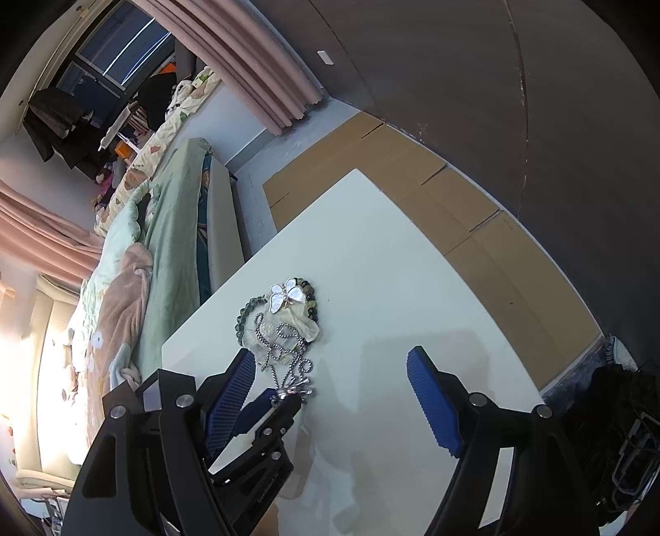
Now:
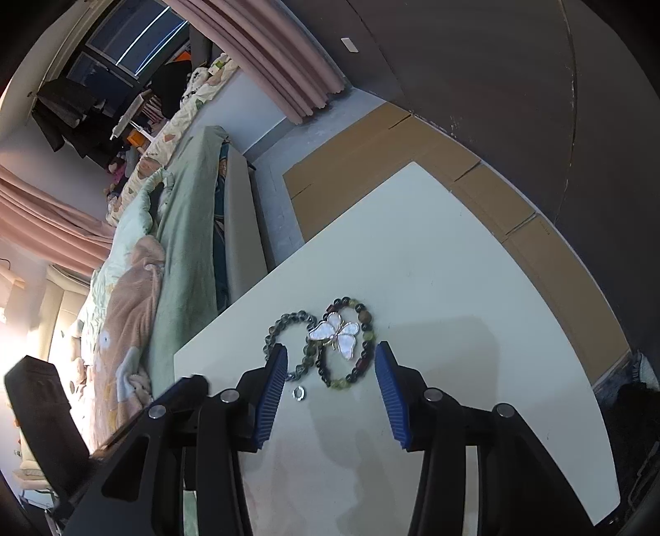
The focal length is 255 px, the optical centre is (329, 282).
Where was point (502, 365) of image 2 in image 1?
[417, 324]
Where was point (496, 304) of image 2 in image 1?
[411, 276]
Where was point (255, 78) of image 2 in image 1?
[236, 92]
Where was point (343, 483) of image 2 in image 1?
[297, 436]
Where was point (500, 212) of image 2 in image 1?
[464, 211]
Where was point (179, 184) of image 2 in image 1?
[164, 194]
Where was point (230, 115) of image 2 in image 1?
[212, 127]
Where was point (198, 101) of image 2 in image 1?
[182, 114]
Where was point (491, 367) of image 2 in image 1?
[408, 327]
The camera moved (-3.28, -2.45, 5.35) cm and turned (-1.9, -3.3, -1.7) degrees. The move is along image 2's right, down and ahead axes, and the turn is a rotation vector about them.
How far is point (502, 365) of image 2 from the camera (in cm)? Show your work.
In image 1: (417, 324)
Lens distortion: too large to triangulate
Depth ≈ 12.8 cm
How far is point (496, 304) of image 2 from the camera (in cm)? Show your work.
In image 1: (411, 276)
Lens distortion: too large to triangulate
Depth ≈ 14.4 cm
